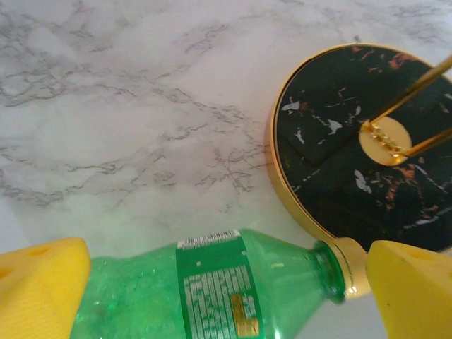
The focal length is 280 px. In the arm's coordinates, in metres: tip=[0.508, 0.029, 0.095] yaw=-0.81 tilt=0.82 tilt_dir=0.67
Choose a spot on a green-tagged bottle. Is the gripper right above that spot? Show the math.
Green-tagged bottle: at (244, 282)
Spot straight below the gripper: (221, 254)
Error right in the picture ≈ 0.009 m
Error up in the picture ≈ -0.012 m
Picture right, in the arm's axes = (cos(yaw), sin(yaw)) = (cos(-0.81), sin(-0.81)) = (0.689, -0.724)
Picture up, in the arm's axes = (-sin(yaw), cos(yaw)) = (0.724, 0.689)
Move = error right × picture right + error up × picture up = 0.009 × (0.689, -0.724) + (-0.012) × (0.724, 0.689) = (-0.002, -0.015) m
Target = tip + move = (0.508, 0.029) + (-0.002, -0.015) = (0.506, 0.014) m
Length of the move = √((-0.002)² + (-0.015)²) = 0.015 m
Lined up (within 0.02 m)? 0.015 < 0.02, so yes
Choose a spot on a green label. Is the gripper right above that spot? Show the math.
Green label: at (217, 289)
Spot straight below the gripper: (221, 254)
Error right in the picture ≈ -0.001 m
Error up in the picture ≈ -0.014 m
Picture right, in the arm's axes = (cos(yaw), sin(yaw)) = (cos(-0.81), sin(-0.81)) = (0.689, -0.724)
Picture up, in the arm's axes = (-sin(yaw), cos(yaw)) = (0.724, 0.689)
Move = error right × picture right + error up × picture up = -0.001 × (0.689, -0.724) + (-0.014) × (0.724, 0.689) = (-0.011, -0.009) m
Target = tip + move = (0.508, 0.029) + (-0.011, -0.009) = (0.497, 0.020) m
Length of the move = √((-0.011)² + (-0.009)²) = 0.014 m
Lined up (within 0.02 m)? 0.014 < 0.02, so yes
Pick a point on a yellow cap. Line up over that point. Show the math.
Yellow cap: at (349, 252)
Spot straight below the gripper: (221, 254)
Error right in the picture ≈ 0.065 m
Error up in the picture ≈ 0.002 m
Picture right, in the arm's axes = (cos(yaw), sin(yaw)) = (cos(-0.81), sin(-0.81)) = (0.689, -0.724)
Picture up, in the arm's axes = (-sin(yaw), cos(yaw)) = (0.724, 0.689)
Move = error right × picture right + error up × picture up = 0.065 × (0.689, -0.724) + 0.002 × (0.724, 0.689) = (0.046, -0.046) m
Target = tip + move = (0.508, 0.029) + (0.046, -0.046) = (0.554, -0.017) m
Length of the move = √(0.046² + (-0.046)²) = 0.065 m
Lined up before the move (within 0.02 m)? 0.065 ≥ 0.02, so no
